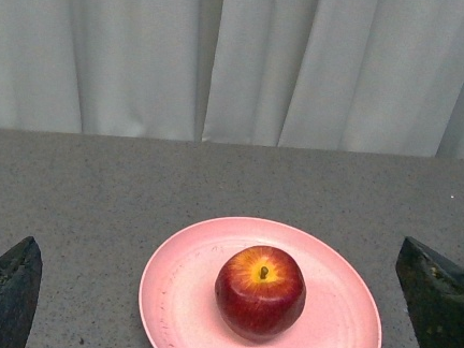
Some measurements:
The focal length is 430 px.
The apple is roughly 0.08 metres across.
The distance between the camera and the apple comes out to 0.37 metres.
